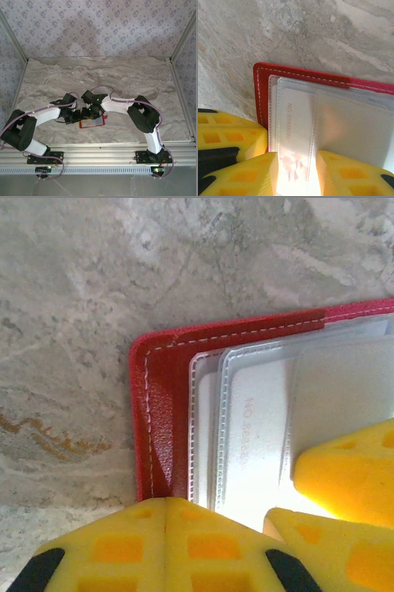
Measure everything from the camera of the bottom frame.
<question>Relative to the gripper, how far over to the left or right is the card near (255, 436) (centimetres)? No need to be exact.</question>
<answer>Right: 3 centimetres</answer>
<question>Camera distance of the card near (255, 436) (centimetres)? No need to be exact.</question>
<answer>About 9 centimetres</answer>
